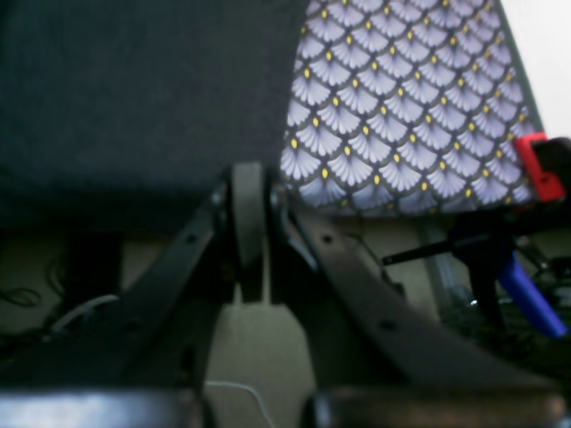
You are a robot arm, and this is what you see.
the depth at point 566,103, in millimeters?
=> 321 millimeters.
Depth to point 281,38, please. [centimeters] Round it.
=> It's 24 centimeters away.
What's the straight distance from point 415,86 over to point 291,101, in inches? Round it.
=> They're about 4 inches apart.
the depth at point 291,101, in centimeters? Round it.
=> Point 291,101 sits about 23 centimeters away.
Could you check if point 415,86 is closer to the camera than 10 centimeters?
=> No.
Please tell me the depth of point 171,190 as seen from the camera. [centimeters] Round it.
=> The depth is 19 centimeters.
